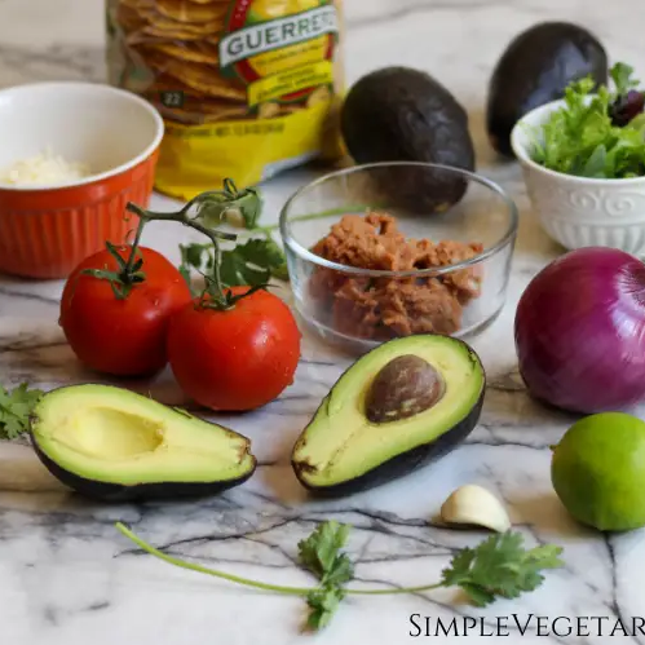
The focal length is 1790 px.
Estimate the glass bowl @ (398, 252)'s real width, not how big it looks in the image.
=> Looks like 11.6 cm.
longest dimension the cilantro sprig @ (336, 568)
=> Around 18.6 cm, longest side.
What distance separates the cilantro sprig @ (336, 568) from the camera?
=> It's about 75.7 cm away.
Find the real distance, not the image one, between the red onion @ (600, 330) and the cilantro sprig @ (336, 568).
=> ~16.7 cm
How far back from the lens is the red onion @ (600, 330)?
=> Its depth is about 81.7 cm.
Depth estimate for the white ceramic cup @ (622, 199), please.
=> The camera is 93.7 cm from the white ceramic cup @ (622, 199).
